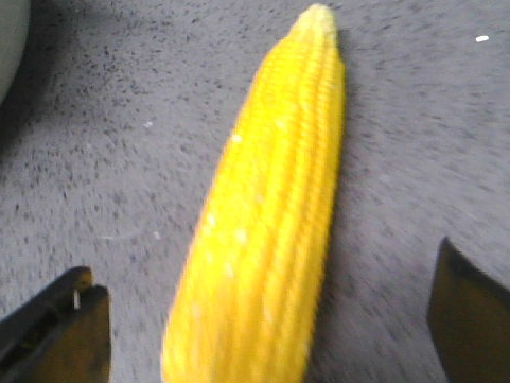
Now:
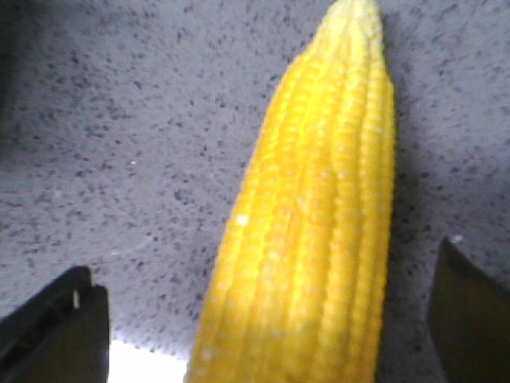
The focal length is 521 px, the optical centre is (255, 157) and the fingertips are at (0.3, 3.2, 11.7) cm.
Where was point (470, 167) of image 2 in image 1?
[397, 130]
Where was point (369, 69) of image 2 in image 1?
[327, 48]
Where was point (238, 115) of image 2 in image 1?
[230, 93]
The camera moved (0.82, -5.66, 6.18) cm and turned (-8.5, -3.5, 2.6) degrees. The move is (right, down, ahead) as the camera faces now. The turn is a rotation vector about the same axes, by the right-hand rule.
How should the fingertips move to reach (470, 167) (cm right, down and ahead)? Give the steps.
Same point in image 1: (397, 130)
Lens distortion: small
Corrected for the turn = (397, 130) rotated by (8.5, 3.5, -2.6) degrees = (432, 43)
Parallax in y = 43 - 167 = -124 px
Pixels from centre = 43 - 157 = -114 px
Depth = (focal length * move down - pixels from centre * move ahead) / parallax = (521 * (-5.66) - (-114) * 6.18) / (-124) = (-2948.86 - (-704.52)) / (-124) = -2244.34 / (-124) = 18.1 cm
Right of the camera = (x - centre x) * depth / focal length = (470 - 255) * 18.1 / 521 = 7.5 cm
Down from the camera = (y - centre y) * depth / focal length = (167 - 157) * 18.1 / 521 = 0.3 cm
Offset = (right, down, depth) - fingertips = (7.5, 0.3, 18.1) - (0.3, 3.2, 11.7) = (7.2, -2.9, 6.4) cm
Between the fingers? no
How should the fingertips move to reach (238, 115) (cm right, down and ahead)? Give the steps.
Same point in image 1: (230, 93)
Lens distortion: small
Corrected for the turn = (230, 93) rotated by (8.5, 3.5, -2.6) degrees = (257, 13)
Parallax in y = 13 - 115 = -102 px
Pixels from centre = 13 - 157 = -144 px
Depth = (focal length * move down - pixels from centre * move ahead) / parallax = (521 * (-5.66) - (-144) * 6.18) / (-102) = (-2948.86 - (-889.92)) / (-102) = -2058.94 / (-102) = 20.2 cm
Right of the camera = (x - centre x) * depth / focal length = (238 - 255) * 20.2 / 521 = -0.7 cm
Down from the camera = (y - centre y) * depth / focal length = (115 - 157) * 20.2 / 521 = -1.6 cm
Offset = (right, down, depth) - fingertips = (-0.7, -1.6, 20.2) - (0.3, 3.2, 11.7) = (-1.0, -4.8, 8.5) cm
Between the fingers? no
